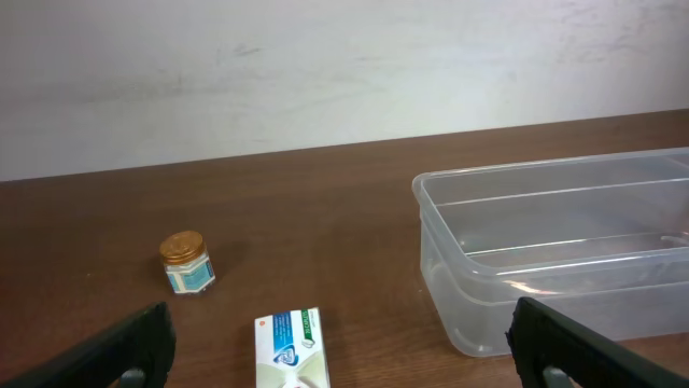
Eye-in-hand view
i need the depth for the surface at column 251, row 262
Give it in cm. Reply in plain English.
=> I'd estimate 37.2 cm.
i need the depth for the surface at column 62, row 248
Give it in cm. Reply in plain English.
=> I'd estimate 41.3 cm.
i need the depth for the surface at column 117, row 317
Give it in cm. Reply in plain English.
=> I'd estimate 31.8 cm.
